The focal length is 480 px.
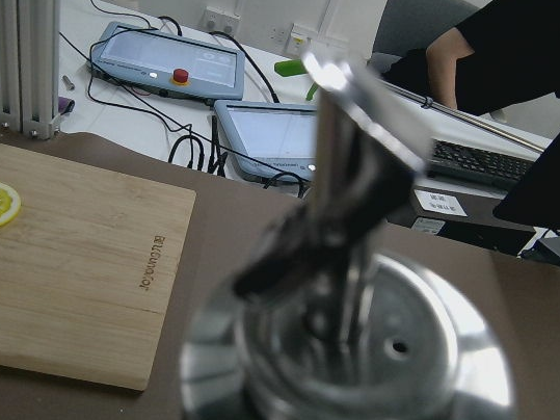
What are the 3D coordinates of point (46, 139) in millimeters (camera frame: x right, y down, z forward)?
(-273, -82, 554)

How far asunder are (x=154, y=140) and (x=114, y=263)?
39.9 cm

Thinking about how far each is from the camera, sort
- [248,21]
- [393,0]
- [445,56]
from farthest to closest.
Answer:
[248,21], [393,0], [445,56]

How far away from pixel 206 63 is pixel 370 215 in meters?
0.913

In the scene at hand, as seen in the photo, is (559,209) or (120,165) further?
(559,209)

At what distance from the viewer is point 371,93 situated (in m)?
0.147

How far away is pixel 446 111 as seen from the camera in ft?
3.635

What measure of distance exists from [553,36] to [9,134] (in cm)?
138.2

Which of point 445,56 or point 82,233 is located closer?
point 82,233

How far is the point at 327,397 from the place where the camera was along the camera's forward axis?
7.26 inches

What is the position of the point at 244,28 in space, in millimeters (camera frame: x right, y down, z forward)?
(-177, -909, 2392)

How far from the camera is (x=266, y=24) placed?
2376 millimetres

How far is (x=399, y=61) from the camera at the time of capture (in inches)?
66.14

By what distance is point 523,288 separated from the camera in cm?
62.1

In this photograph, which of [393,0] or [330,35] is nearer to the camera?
[393,0]

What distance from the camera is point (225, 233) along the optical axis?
0.536 m

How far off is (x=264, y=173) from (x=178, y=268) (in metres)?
0.326

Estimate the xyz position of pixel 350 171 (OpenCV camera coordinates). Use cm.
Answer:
(2.1, -1.2, 14.6)

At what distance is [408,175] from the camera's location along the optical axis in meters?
0.140

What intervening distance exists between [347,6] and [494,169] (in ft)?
5.160

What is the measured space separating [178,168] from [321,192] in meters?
0.461

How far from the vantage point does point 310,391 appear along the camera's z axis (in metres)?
0.186

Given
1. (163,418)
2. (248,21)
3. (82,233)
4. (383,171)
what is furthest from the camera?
(248,21)
